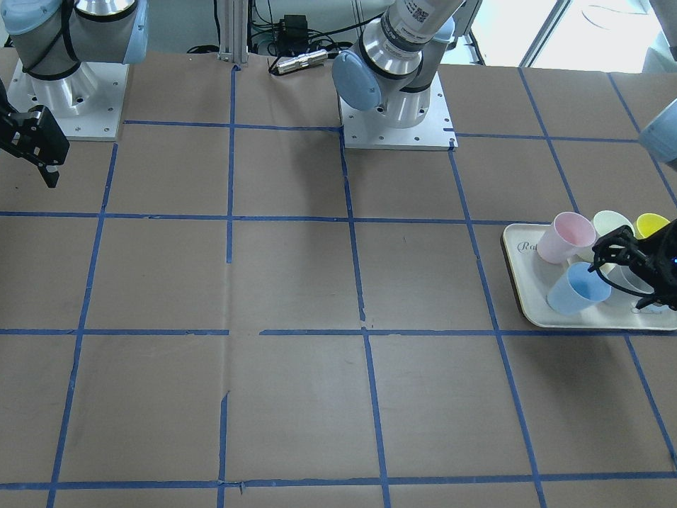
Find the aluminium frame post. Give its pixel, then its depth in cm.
(233, 47), 115.8 cm
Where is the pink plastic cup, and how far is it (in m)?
(569, 233), 0.935 m
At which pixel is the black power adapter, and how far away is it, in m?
(293, 27), 2.268 m
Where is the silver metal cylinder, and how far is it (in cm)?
(301, 61), 117.8 cm
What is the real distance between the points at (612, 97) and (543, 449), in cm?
90.5
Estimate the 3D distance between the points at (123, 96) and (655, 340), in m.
1.161
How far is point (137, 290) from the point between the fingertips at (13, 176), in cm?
36.1
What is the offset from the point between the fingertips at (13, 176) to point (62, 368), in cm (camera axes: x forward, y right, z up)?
24.1, -4.4, -27.3
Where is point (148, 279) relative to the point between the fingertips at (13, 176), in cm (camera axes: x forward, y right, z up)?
33.5, 7.3, -13.1
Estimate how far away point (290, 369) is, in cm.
82.6
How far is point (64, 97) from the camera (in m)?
1.036
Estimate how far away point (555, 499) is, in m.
0.744
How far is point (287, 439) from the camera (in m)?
0.769
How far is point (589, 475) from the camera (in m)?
0.766
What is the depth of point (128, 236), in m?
0.940
